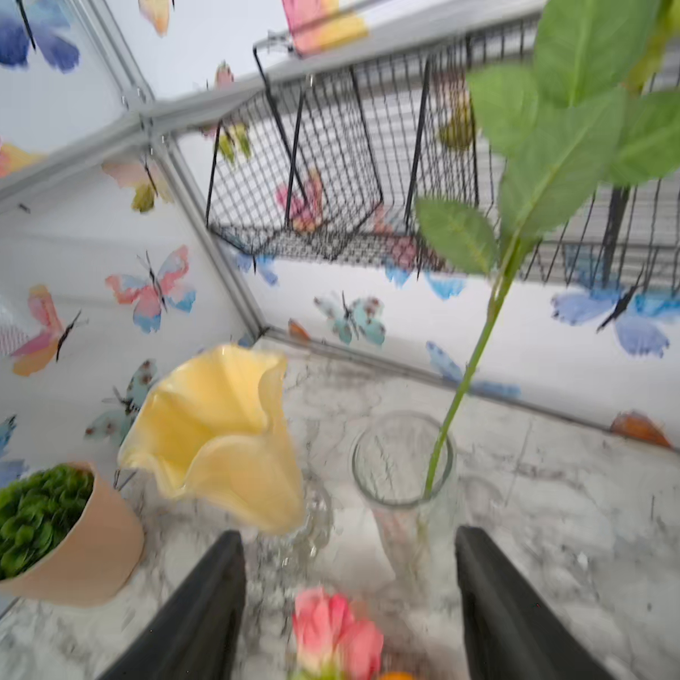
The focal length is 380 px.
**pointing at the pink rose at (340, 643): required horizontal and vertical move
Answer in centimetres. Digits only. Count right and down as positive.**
-0.2, 23.7

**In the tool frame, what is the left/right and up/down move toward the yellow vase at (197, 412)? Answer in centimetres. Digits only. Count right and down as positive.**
-14.2, 13.6

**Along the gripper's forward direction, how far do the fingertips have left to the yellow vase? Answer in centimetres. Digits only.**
23.5

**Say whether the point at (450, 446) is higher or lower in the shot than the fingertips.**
higher

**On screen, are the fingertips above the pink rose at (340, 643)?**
yes

